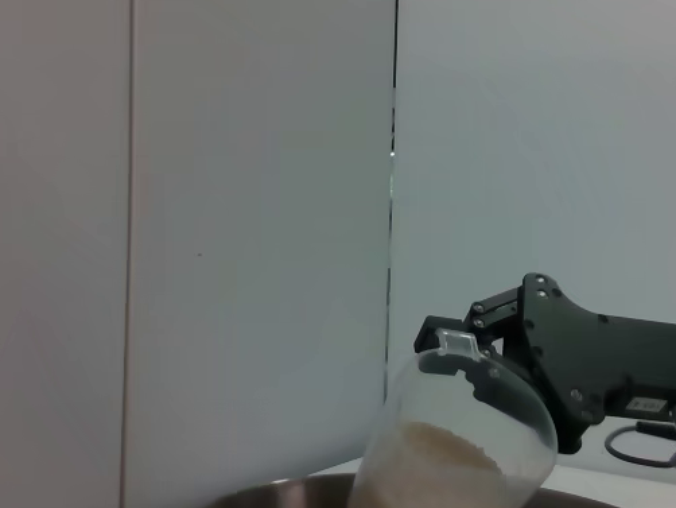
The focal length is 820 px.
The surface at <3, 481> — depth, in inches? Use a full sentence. The surface at <3, 481> lies at roughly 20.5 in from the camera.
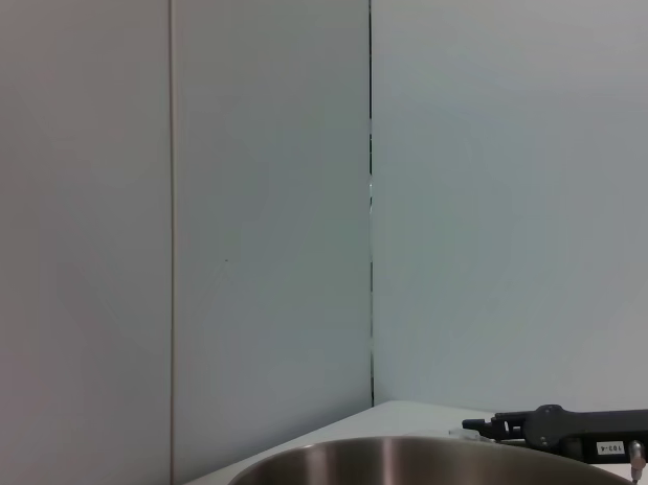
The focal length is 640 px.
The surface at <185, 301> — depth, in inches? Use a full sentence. The surface at <185, 301> lies at roughly 23.8 in from the camera.
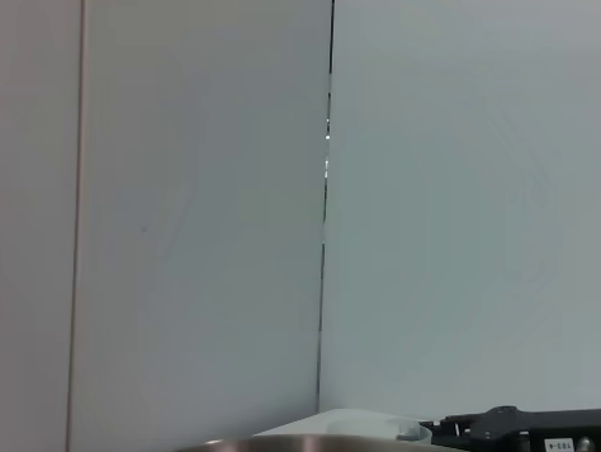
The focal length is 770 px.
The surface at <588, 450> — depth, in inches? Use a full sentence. The surface at <588, 450> lies at roughly 20.0 in from the camera.
